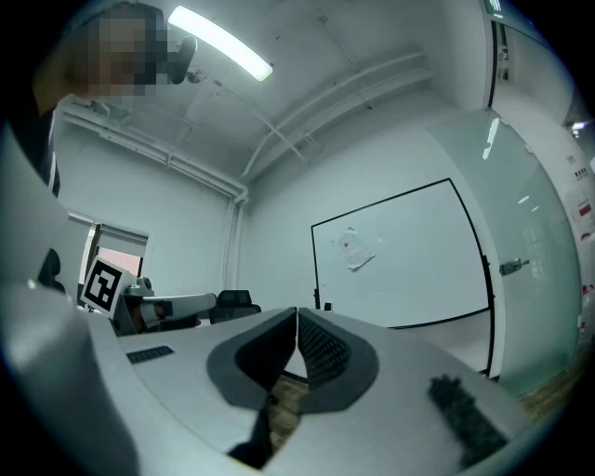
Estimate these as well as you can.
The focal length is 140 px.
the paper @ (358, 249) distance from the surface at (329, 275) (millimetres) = 309
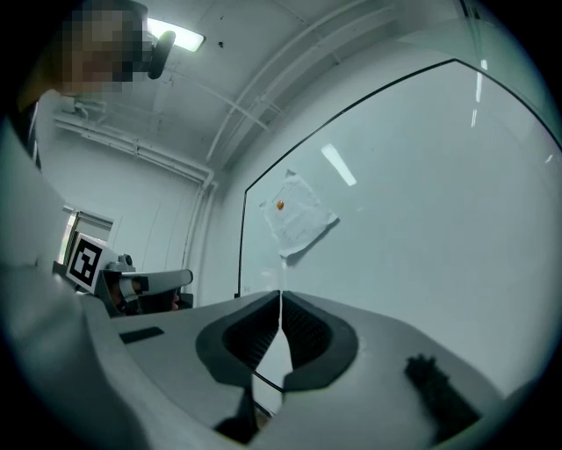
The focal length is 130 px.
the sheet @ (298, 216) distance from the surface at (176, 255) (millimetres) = 2009
